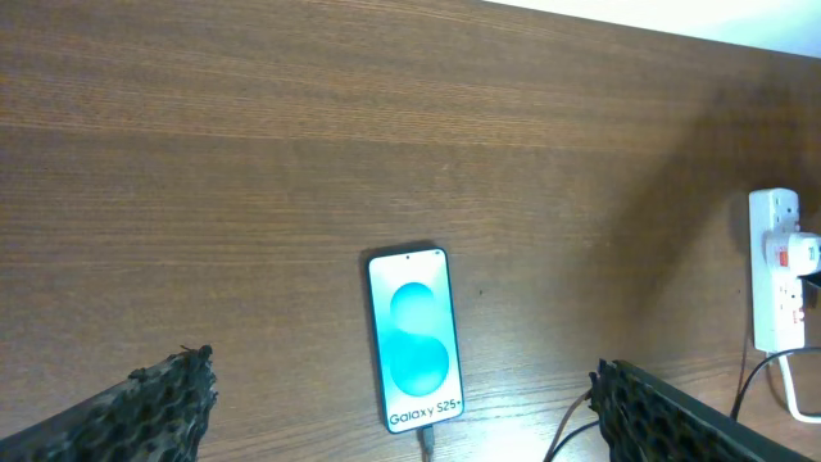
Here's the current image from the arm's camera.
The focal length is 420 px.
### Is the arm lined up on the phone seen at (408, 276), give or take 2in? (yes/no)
No.

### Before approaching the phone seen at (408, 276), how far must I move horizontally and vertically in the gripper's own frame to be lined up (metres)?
Left by 0.002m and down by 0.127m.

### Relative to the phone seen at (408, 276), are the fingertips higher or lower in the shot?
Lower.

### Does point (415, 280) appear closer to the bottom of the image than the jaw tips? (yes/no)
No.

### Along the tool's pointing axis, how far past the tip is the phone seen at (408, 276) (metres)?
0.246m.

